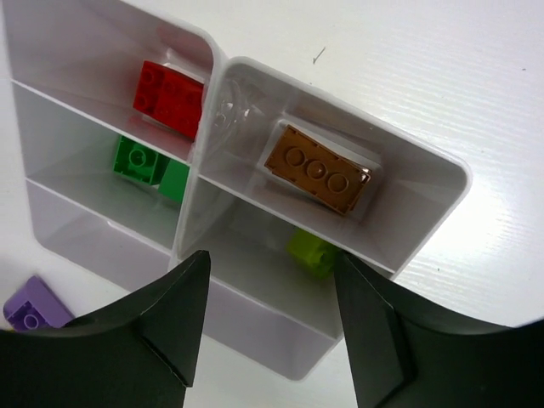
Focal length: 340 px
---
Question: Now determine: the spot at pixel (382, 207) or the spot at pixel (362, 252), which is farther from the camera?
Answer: spot at pixel (382, 207)

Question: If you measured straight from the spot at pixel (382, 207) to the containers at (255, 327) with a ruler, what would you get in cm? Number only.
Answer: 12.0

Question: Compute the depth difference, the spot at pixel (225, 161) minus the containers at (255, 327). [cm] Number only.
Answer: -6.6

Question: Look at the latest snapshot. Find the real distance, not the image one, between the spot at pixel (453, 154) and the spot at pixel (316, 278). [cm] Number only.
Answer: 13.0

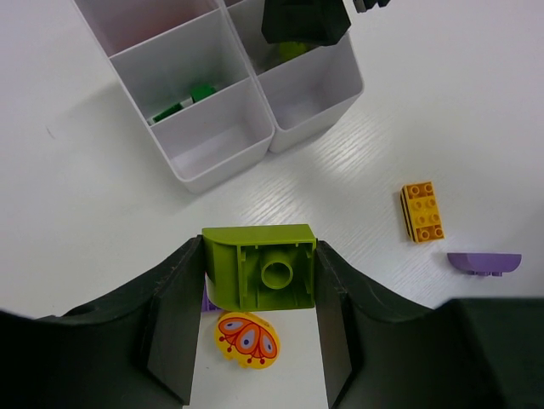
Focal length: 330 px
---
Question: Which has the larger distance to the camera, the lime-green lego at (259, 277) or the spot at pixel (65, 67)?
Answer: spot at pixel (65, 67)

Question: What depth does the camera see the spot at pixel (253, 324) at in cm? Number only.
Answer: 30.6

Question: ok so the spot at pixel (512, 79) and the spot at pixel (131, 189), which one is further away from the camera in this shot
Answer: spot at pixel (512, 79)

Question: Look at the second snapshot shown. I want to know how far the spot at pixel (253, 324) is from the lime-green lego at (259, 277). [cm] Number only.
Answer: 18.6

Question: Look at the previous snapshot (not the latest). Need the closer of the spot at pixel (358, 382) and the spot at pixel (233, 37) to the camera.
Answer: spot at pixel (358, 382)

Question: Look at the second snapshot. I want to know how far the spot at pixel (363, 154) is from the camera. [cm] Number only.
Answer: 37.4

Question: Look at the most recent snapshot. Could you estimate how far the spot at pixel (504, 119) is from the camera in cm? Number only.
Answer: 40.2

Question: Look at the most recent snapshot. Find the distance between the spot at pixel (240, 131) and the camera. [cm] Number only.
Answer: 35.8

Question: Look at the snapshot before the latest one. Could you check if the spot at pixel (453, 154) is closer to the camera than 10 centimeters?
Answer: no

